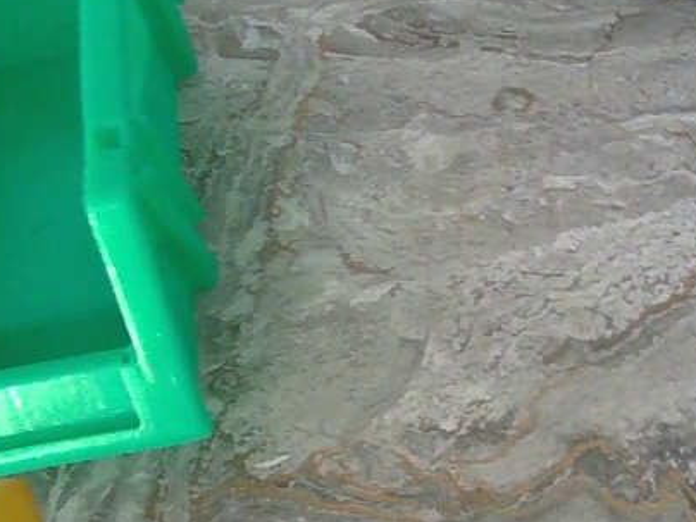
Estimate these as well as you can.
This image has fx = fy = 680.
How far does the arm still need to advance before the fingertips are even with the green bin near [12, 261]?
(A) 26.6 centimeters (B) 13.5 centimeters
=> (B)
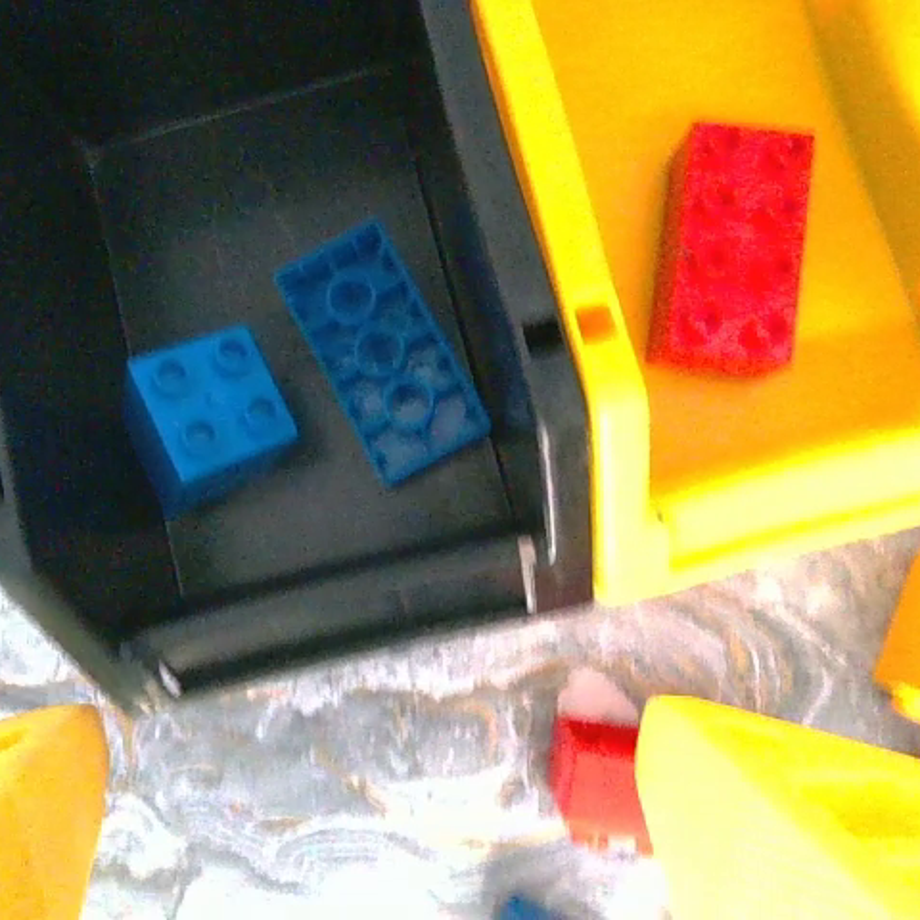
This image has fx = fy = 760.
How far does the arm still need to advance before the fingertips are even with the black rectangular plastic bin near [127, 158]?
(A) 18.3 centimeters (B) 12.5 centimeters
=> (A)
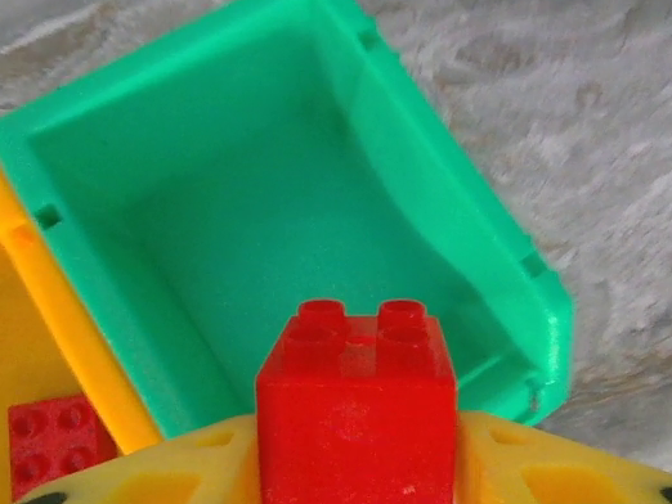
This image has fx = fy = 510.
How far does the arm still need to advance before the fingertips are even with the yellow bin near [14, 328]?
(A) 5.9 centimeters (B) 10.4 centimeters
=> (B)
